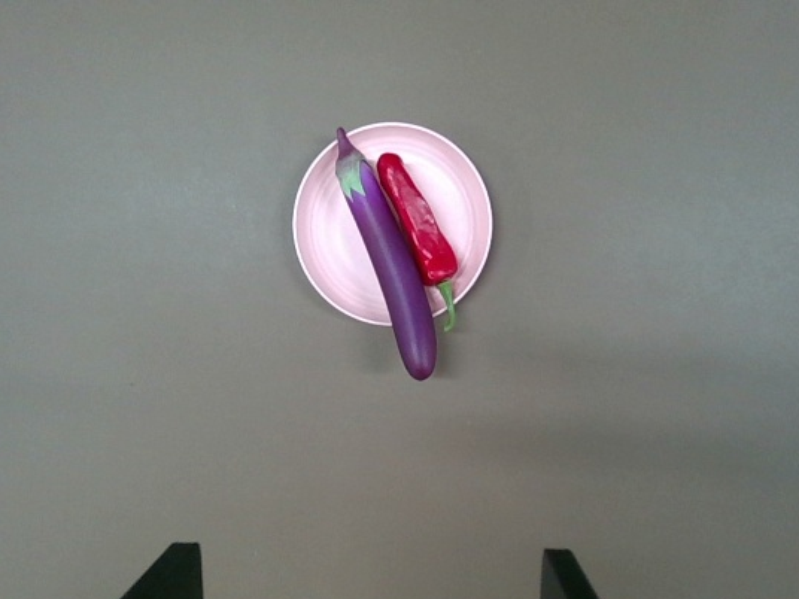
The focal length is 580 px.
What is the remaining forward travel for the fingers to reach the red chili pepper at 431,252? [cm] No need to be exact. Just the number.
40
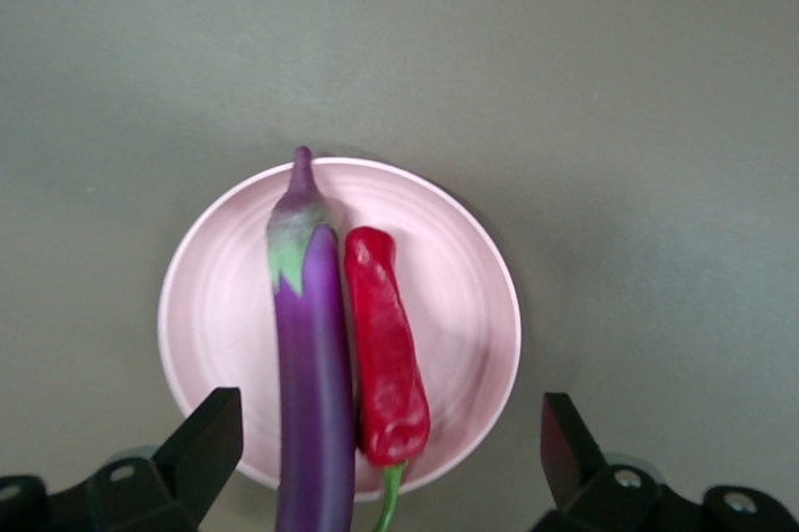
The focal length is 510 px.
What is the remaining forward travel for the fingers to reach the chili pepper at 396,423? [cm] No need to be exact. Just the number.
10
